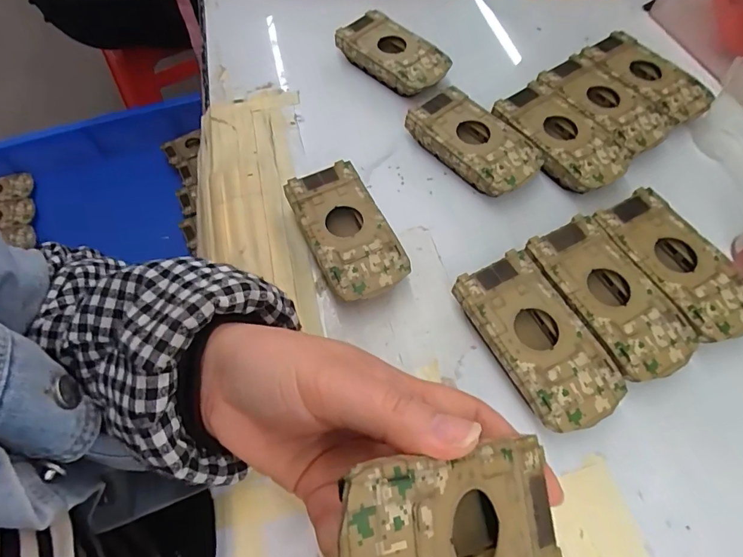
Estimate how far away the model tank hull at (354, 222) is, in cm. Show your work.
Edge pixels: (317, 172), (379, 294)
Actual span ≈ 9.1 cm
Span in pixels = √((379 − 317)² + (294 − 172)²) = 137 px
Focal length ≈ 460 px
Distance from the camera = focal length × actual span / span in pixels = 460 × 9.1 / 137 = 30.6 cm
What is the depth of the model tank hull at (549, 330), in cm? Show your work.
Edge pixels: (485, 266), (596, 424)
Actual span ≈ 11.1 cm
Span in pixels = √((596 − 485)² + (424 − 266)²) = 193 px
Distance from the camera = focal length × actual span / span in pixels = 460 × 11.1 / 193 = 26.5 cm
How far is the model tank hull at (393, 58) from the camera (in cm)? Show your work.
Edge pixels: (346, 25), (436, 84)
Actual span ≈ 9.2 cm
Span in pixels = √((436 − 346)² + (84 − 25)²) = 108 px
Distance from the camera = focal length × actual span / span in pixels = 460 × 9.2 / 108 = 39.2 cm
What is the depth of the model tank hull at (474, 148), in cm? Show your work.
Edge pixels: (423, 103), (524, 182)
Actual span ≈ 9.5 cm
Span in pixels = √((524 − 423)² + (182 − 103)²) = 128 px
Distance from the camera = focal length × actual span / span in pixels = 460 × 9.5 / 128 = 34.1 cm
